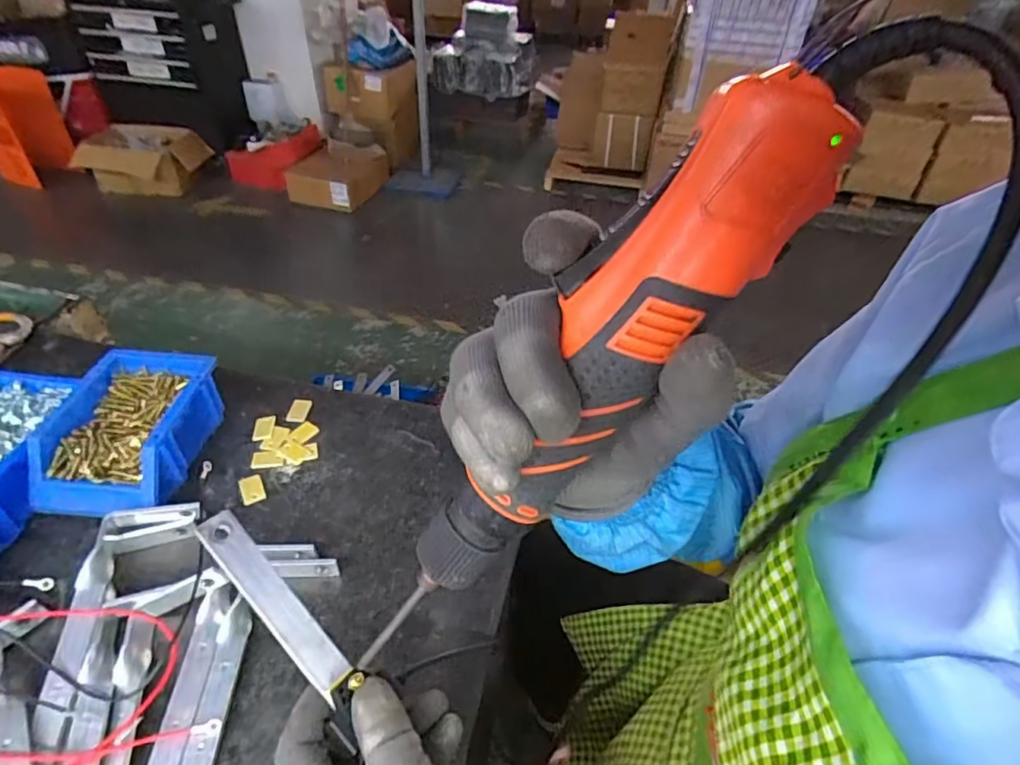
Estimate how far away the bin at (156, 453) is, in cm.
51.3
